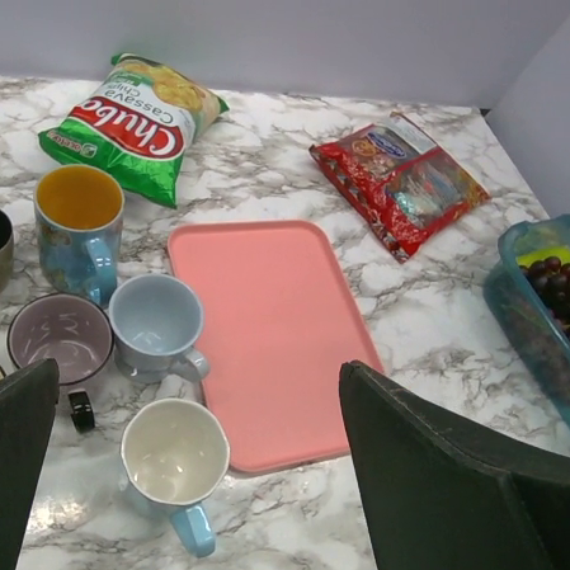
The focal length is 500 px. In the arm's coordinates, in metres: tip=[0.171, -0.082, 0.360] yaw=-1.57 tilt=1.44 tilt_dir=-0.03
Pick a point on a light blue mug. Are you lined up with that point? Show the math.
Light blue mug: at (174, 447)
Spot straight below the gripper: (115, 536)
Offset right in the image ≈ 0.040 m
Offset up in the image ≈ 0.066 m
Image right, in the arm's axes = (cos(yaw), sin(yaw)) = (cos(-1.57), sin(-1.57)) = (0.001, -1.000)
Image up, in the arm's axes = (-sin(yaw), cos(yaw)) = (1.000, 0.001)
Move = offset right × image right + offset up × image up = 0.040 × (0.001, -1.000) + 0.066 × (1.000, 0.001) = (0.066, -0.040) m
Target = tip + move = (0.171, -0.082) + (0.066, -0.040) = (0.237, -0.122) m
Length of the move = √(0.066² + (-0.040)²) = 0.077 m
Lined up (within 0.02 m)? 0.077 ≥ 0.02, so no
